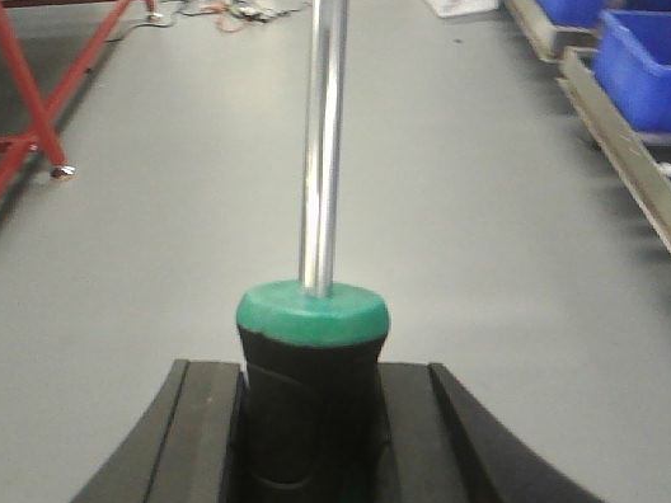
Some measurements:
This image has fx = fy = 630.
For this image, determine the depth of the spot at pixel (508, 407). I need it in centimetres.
140.7 centimetres.

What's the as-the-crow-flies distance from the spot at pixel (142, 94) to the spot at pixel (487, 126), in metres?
1.385 metres.

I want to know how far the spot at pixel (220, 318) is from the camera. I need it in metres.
1.636 metres.

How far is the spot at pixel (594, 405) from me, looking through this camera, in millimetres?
1406 millimetres.

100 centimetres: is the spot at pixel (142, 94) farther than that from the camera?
Yep.

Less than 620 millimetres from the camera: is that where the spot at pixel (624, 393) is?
Nope.

